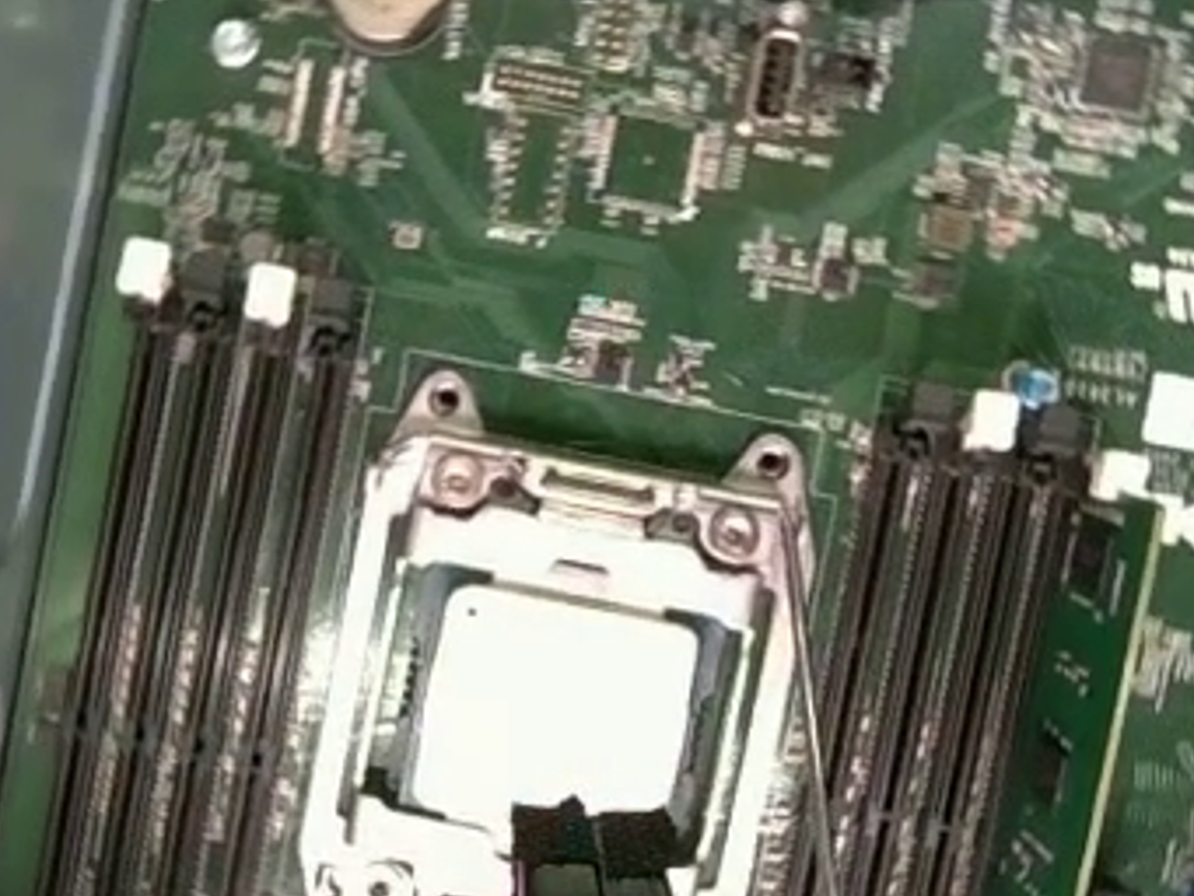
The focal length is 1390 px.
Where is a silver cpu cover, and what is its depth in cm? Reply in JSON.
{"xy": [565, 624], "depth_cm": 22.6}
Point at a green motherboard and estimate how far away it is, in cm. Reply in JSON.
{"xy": [674, 159], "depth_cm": 23.3}
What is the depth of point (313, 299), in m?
0.216
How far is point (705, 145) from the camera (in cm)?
23.3
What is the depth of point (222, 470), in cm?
23.5
